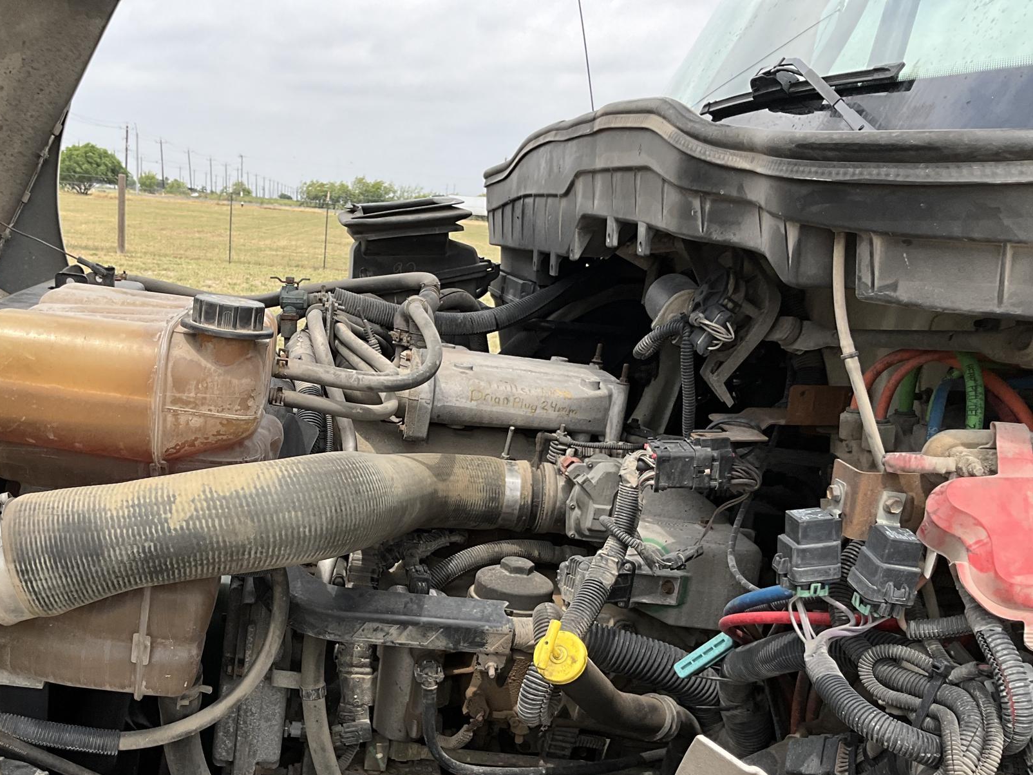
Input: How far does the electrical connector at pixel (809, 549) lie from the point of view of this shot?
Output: approximately 105.7 cm
